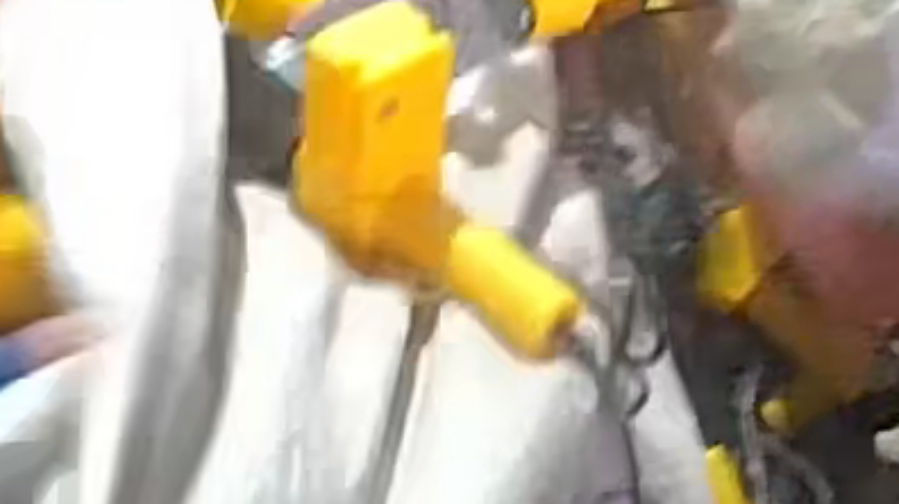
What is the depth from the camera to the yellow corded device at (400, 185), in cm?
61.6
